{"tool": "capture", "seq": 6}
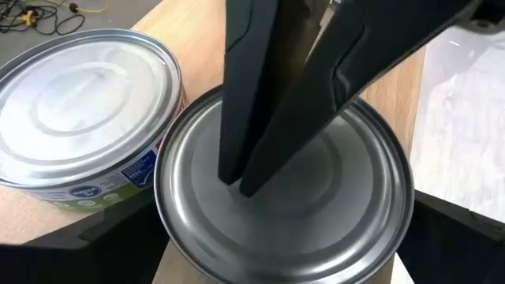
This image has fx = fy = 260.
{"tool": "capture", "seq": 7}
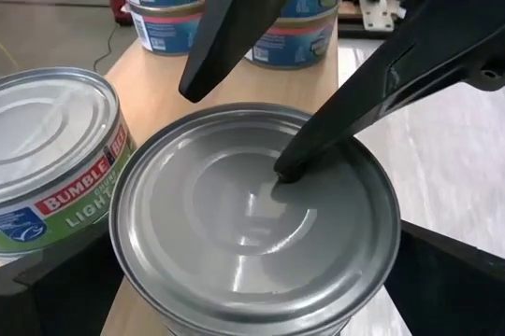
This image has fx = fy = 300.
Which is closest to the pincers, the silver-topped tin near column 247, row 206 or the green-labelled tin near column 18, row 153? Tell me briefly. The silver-topped tin is nearer.
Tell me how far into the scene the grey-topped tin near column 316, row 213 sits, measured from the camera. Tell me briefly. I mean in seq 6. Maybe 74 mm.
